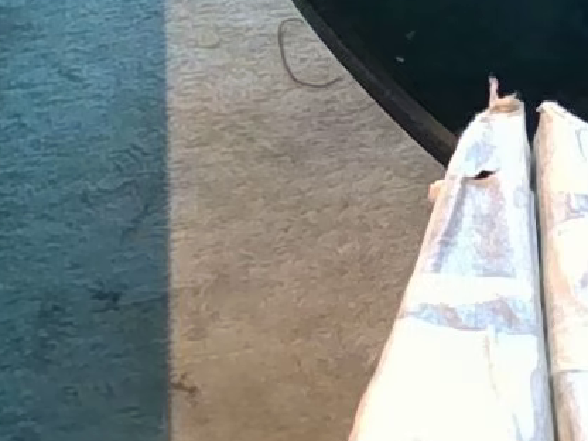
Is the gap between the camera and the point at (14,349) smaller than 30cm?
[a] Yes [b] No
[b] No
distance the point at (14,349) and the point at (109,72)
[a] 18.3cm [b] 43.3cm [c] 28.1cm [d] 66.6cm
[c] 28.1cm
Would the point at (404,153) be more than 39cm from the camera in this shot?
[a] Yes [b] No
[a] Yes
How far off is the point at (355,257) from the point at (273,300)?
[a] 7.7cm [b] 4.0cm [c] 2.0cm
[a] 7.7cm
